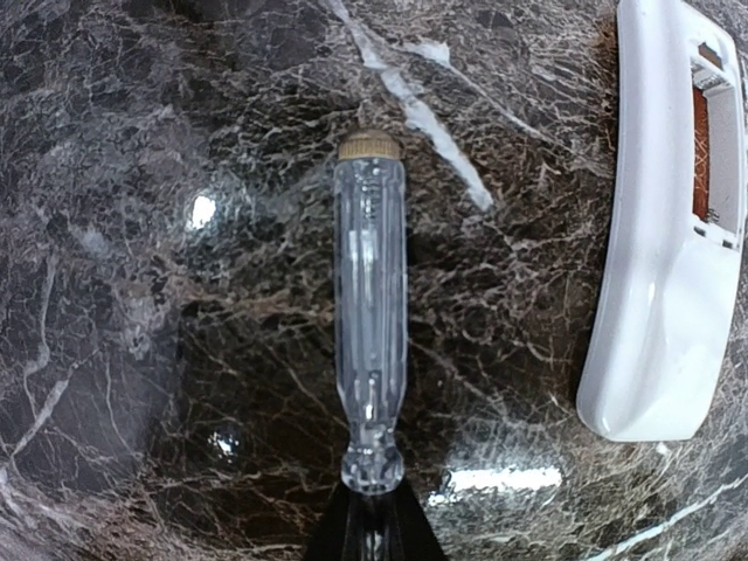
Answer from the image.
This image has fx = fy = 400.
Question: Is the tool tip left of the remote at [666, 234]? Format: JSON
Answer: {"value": true}

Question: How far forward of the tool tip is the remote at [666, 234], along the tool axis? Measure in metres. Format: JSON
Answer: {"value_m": 0.012}

